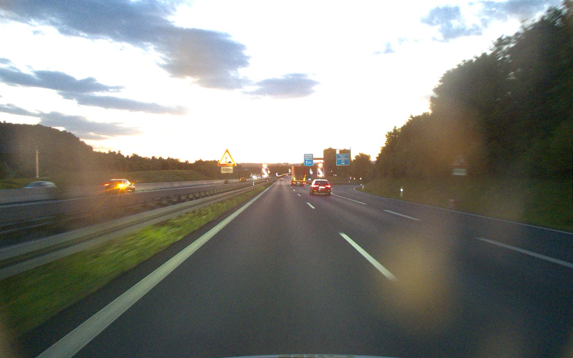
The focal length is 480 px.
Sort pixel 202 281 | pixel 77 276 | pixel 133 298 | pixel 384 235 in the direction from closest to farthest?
pixel 133 298 → pixel 202 281 → pixel 77 276 → pixel 384 235

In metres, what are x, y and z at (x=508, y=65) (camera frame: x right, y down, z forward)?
(17.97, -8.70, 39.84)

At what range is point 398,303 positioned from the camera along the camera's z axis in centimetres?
599

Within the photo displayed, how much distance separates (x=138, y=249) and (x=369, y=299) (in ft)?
18.1

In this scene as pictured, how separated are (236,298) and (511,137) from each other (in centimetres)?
3202

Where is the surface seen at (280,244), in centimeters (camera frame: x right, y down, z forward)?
(-26, 151, 1120)

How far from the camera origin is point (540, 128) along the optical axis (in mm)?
30783

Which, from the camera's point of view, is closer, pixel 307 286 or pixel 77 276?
pixel 307 286

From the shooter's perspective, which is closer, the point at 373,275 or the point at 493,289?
the point at 493,289

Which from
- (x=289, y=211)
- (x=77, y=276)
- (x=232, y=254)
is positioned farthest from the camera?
(x=289, y=211)

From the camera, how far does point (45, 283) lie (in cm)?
684

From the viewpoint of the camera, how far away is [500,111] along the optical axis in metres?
34.8

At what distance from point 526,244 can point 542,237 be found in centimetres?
205

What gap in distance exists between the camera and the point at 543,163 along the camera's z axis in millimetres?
27766

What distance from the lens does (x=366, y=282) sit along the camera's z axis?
23.5ft

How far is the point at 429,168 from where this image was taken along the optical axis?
4822 centimetres

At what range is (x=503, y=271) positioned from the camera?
26.5ft

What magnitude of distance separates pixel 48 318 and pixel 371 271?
479 centimetres

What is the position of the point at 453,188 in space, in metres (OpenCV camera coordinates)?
(13.01, 0.95, 38.69)

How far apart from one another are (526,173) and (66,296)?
95.9 ft

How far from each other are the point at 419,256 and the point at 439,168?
39.1 m

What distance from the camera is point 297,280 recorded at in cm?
722

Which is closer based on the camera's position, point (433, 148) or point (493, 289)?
point (493, 289)
